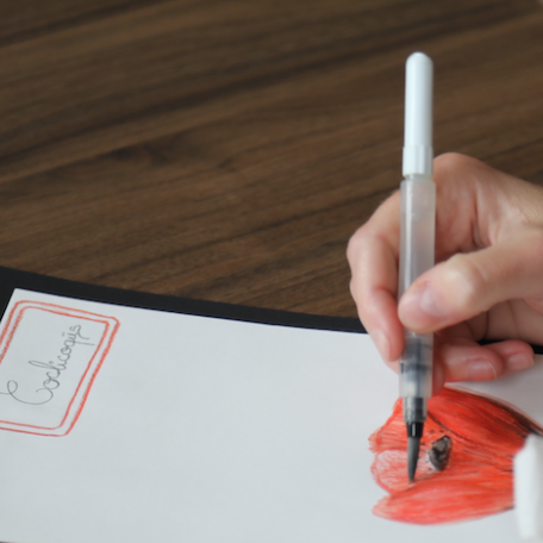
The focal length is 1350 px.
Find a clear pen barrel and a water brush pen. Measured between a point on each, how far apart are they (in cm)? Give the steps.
Clear pen barrel: pixel (409, 273), depth ≈ 46.9 cm
Water brush pen: pixel (417, 245), depth ≈ 47.0 cm
Offset across the image ≈ 1.0 cm
Depth offset = 47.0 − 46.9 = 0.1 cm
Straight-line distance = √(offset across the image² + depth offset²) = √(1.0² + 0.1²) = 1.0 cm
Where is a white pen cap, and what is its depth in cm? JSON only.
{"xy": [417, 116], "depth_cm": 46.9}
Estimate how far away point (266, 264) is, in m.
0.504
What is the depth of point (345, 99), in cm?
56.8
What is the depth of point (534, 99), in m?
0.572
